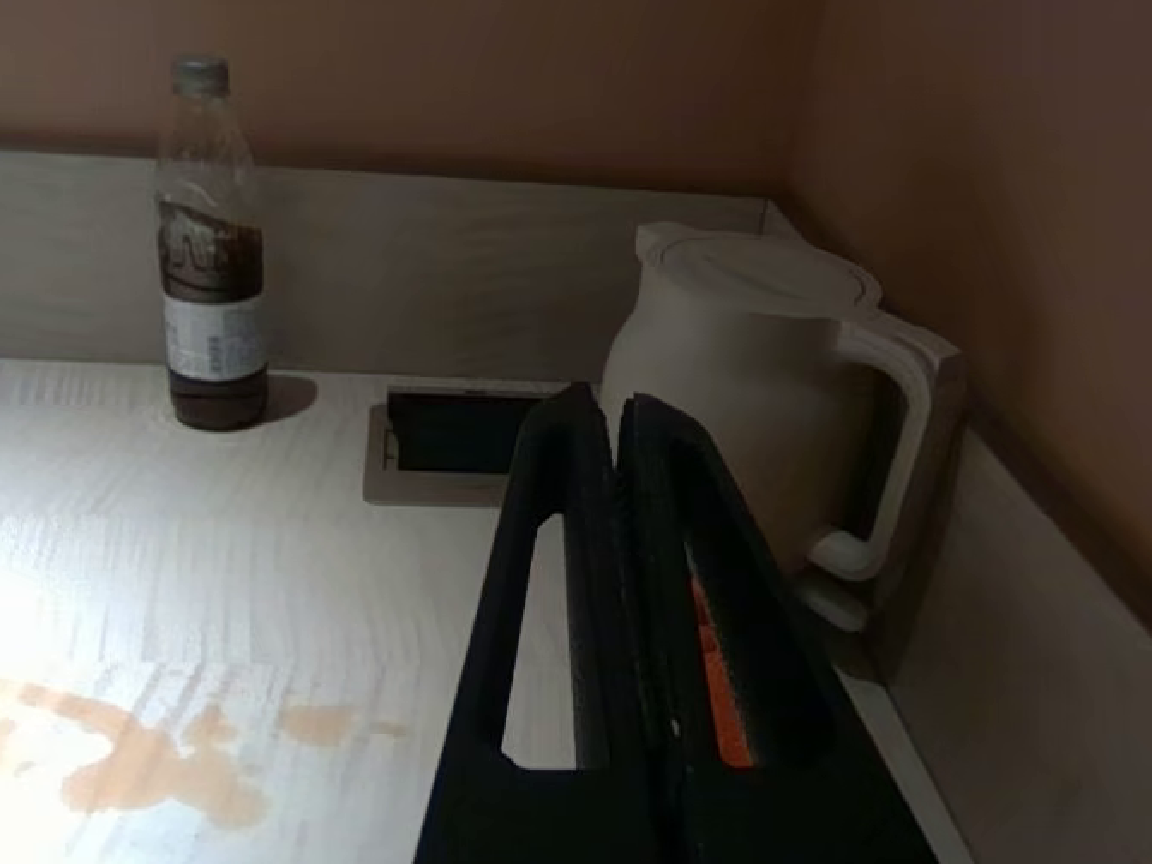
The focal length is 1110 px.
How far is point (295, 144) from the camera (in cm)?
71.4
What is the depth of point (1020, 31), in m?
0.456
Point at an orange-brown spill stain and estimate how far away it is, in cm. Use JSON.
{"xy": [153, 770], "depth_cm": 45.9}
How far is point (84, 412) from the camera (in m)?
0.709
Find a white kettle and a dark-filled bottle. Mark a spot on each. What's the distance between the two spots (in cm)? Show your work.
White kettle: at (755, 342), depth ≈ 46.2 cm
Dark-filled bottle: at (206, 170), depth ≈ 62.9 cm
Gap in the image plane ≈ 30.2 cm
Depth gap = 62.9 - 46.2 = 16.7 cm
Distance = √(gap in the image plane² + depth gap²) = √(30.2² + 16.7²) = 34.5 cm
